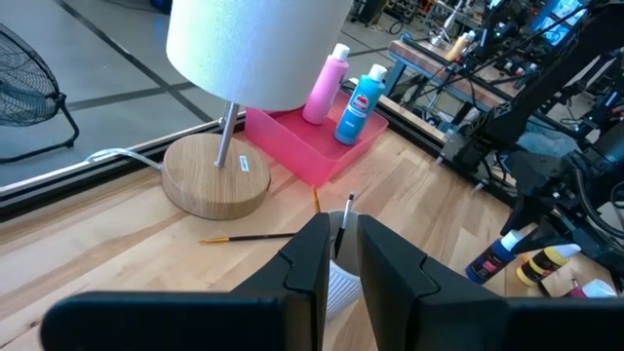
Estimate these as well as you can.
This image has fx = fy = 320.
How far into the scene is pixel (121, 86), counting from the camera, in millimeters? 2081
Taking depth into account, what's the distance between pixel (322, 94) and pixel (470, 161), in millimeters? 392
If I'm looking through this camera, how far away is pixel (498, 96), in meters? 1.625
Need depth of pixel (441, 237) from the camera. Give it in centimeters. 54.1
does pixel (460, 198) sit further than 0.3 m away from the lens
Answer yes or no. yes
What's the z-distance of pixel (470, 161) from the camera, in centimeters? 74.4
